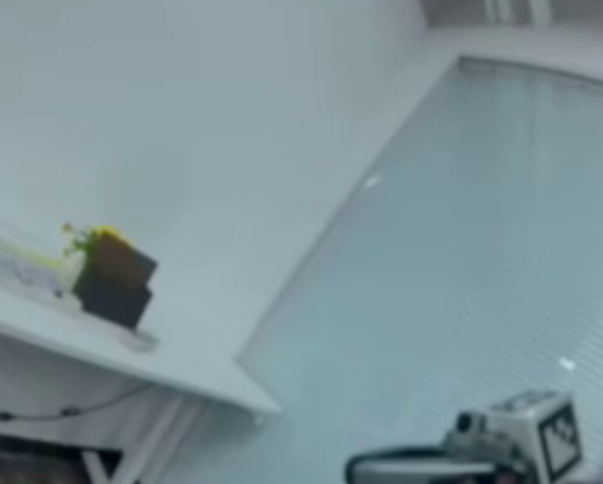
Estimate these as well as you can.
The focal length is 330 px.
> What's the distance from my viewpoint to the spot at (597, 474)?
0.448 meters.
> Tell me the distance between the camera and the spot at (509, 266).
0.833 meters.
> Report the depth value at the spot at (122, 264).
0.717 meters.
